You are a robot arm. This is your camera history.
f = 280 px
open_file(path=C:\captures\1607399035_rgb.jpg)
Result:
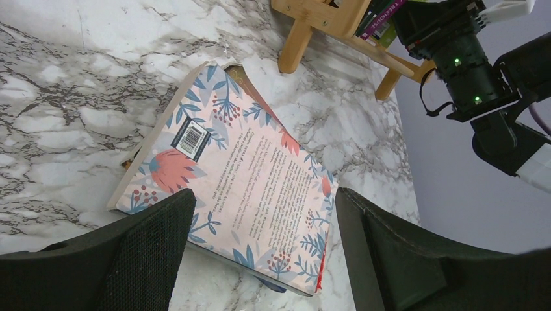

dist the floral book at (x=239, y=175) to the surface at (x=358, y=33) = 27 cm
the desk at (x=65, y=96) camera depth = 21 cm
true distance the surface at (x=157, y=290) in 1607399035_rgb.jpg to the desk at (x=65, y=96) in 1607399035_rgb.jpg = 18 cm
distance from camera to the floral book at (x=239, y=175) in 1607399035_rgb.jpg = 23 cm
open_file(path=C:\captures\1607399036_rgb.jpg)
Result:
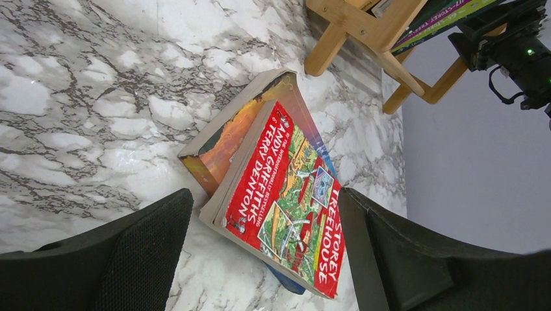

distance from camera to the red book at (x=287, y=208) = 27 cm
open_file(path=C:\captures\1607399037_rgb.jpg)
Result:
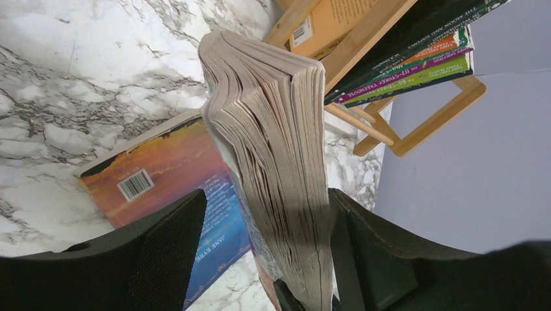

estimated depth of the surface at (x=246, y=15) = 40 cm
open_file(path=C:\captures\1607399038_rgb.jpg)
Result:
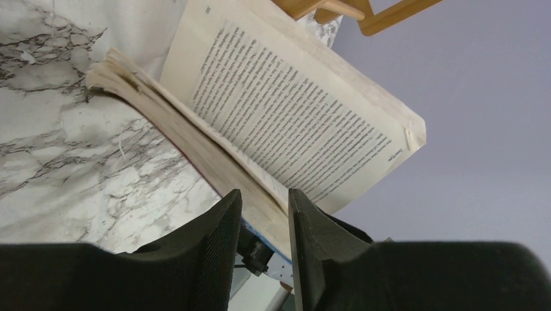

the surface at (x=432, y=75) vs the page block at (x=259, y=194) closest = The page block at (x=259, y=194)
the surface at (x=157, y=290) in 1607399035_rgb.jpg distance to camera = 10 cm
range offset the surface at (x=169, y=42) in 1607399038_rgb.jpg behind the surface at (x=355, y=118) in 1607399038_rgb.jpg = 5 cm
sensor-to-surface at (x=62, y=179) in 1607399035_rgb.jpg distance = 20 cm
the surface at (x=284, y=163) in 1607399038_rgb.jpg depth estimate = 26 cm
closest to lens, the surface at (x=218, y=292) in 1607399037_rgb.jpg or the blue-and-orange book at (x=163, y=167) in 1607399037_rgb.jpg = The blue-and-orange book at (x=163, y=167) in 1607399037_rgb.jpg
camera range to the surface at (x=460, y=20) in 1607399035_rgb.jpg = 36 cm
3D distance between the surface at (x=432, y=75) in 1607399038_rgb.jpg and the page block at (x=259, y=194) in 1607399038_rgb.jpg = 66 cm
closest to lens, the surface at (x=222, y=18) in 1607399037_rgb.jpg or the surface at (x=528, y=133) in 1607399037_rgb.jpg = The surface at (x=222, y=18) in 1607399037_rgb.jpg
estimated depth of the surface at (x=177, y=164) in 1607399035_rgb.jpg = 19 cm
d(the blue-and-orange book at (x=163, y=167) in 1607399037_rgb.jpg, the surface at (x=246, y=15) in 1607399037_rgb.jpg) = 25 cm
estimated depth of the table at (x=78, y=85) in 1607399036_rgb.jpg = 18 cm
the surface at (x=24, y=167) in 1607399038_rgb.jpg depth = 22 cm
